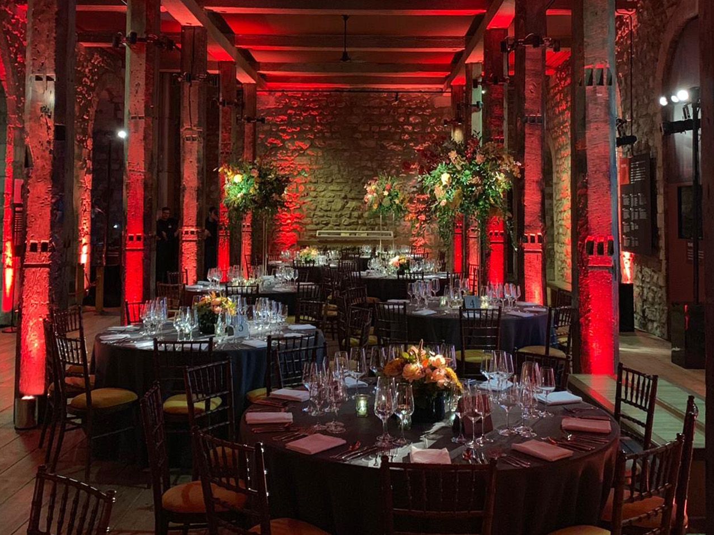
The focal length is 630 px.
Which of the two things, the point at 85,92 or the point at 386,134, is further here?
the point at 386,134

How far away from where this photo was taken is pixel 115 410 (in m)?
4.28

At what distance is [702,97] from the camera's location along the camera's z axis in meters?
3.01

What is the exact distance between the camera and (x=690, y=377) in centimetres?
639

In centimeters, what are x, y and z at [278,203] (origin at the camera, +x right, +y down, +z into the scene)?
(-146, -118, 1166)

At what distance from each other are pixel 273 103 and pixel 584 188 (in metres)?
11.2

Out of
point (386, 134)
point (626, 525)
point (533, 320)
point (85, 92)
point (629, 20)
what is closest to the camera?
point (626, 525)

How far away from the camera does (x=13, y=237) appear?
9631 millimetres

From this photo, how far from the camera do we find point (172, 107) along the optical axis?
15509 millimetres

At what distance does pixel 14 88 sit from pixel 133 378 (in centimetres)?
661

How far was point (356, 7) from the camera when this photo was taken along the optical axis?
9557 millimetres

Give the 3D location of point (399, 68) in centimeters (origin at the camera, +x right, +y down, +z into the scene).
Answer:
(90, -424, 1343)

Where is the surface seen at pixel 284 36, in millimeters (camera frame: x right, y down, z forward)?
(-1359, -4352, 11897)

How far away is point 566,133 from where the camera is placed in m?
12.6

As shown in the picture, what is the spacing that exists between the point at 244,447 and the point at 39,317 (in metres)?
3.72

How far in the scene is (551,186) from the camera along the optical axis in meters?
13.8

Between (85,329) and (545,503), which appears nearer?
(545,503)

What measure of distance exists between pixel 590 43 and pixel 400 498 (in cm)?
434

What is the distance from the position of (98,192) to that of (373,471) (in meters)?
13.9

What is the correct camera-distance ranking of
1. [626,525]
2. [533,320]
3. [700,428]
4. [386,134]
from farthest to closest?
[386,134]
[533,320]
[700,428]
[626,525]

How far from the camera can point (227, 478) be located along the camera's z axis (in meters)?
2.34

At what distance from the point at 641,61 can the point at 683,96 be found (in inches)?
65.1
